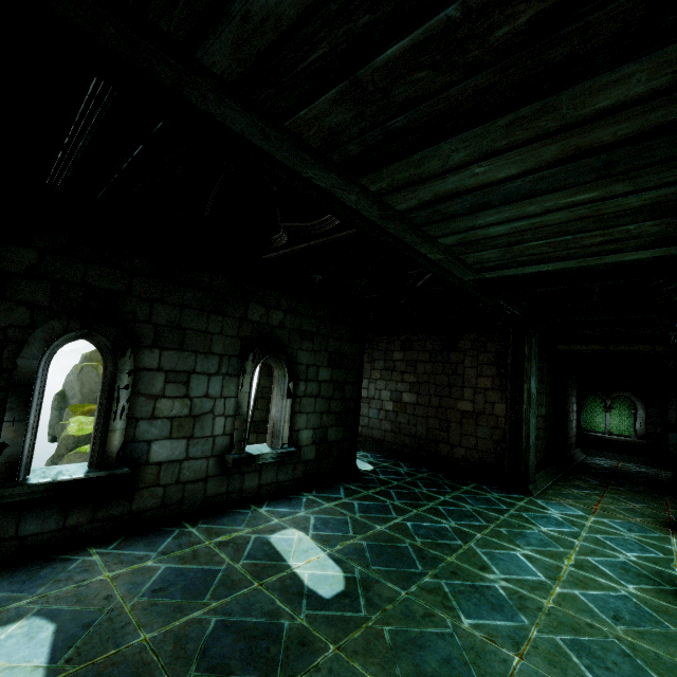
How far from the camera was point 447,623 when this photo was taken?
363 centimetres

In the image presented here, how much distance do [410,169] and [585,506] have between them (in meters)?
8.99

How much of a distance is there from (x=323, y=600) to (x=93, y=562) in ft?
9.41

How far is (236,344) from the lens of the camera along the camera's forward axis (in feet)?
20.7

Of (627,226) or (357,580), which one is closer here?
(627,226)

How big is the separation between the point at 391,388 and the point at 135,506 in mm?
8473

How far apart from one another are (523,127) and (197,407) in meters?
5.66

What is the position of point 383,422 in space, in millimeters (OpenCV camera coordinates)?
(1590, 2973, 11969)

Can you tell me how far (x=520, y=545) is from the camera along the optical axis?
18.5 feet

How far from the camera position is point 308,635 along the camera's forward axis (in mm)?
3303

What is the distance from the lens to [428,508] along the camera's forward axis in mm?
6941

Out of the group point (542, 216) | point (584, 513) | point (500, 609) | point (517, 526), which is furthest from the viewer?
point (584, 513)

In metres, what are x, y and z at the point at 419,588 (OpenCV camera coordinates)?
(1.00, 3.11, 4.20)

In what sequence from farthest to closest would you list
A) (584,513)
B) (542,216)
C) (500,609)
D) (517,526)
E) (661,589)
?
(584,513) > (517,526) > (661,589) > (500,609) > (542,216)

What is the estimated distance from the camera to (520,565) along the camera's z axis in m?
4.98

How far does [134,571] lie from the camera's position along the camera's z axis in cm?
405

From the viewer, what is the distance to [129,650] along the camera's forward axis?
296 cm

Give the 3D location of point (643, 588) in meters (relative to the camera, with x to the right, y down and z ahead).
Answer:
(4.18, 3.43, 4.64)

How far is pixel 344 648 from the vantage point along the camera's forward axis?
3.17m

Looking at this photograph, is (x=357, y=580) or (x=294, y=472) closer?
(x=357, y=580)

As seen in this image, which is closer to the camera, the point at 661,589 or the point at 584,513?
the point at 661,589

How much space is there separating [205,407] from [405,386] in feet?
24.1

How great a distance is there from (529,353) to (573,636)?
668 cm
